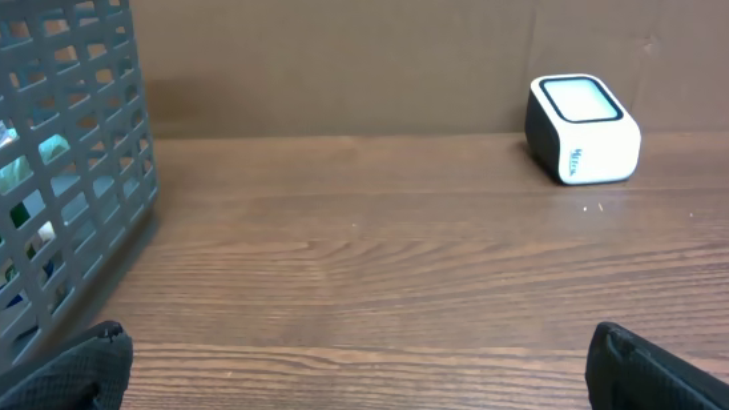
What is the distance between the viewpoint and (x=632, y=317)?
1.043 ft

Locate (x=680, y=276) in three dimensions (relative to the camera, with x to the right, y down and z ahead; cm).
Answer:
(25.4, 5.7, 35.2)

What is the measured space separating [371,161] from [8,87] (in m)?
0.384

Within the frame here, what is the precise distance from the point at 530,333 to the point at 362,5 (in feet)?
1.427

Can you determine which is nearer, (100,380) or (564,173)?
(100,380)

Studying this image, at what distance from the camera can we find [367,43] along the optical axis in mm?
570

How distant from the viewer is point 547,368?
285mm

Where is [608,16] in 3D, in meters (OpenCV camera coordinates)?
(0.301, -0.232, 0.529)

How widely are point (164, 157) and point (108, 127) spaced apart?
281 mm

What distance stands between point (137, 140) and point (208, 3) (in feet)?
0.931

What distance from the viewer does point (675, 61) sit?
0.552 metres

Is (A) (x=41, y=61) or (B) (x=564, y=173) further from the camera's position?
(B) (x=564, y=173)

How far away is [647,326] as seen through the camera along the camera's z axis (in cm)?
31.0

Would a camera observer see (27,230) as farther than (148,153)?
No

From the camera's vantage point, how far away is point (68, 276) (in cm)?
28.7

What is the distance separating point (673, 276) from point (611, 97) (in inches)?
8.93

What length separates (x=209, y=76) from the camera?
2.013ft

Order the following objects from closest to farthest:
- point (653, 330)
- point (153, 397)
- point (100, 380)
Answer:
1. point (100, 380)
2. point (153, 397)
3. point (653, 330)

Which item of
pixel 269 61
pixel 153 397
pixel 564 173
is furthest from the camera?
pixel 269 61

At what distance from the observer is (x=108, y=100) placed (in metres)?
0.340

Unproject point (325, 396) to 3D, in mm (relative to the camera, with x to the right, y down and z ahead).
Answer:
(-25, 120, 275)

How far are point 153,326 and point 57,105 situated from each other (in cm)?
17.2

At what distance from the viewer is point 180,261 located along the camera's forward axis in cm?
39.4
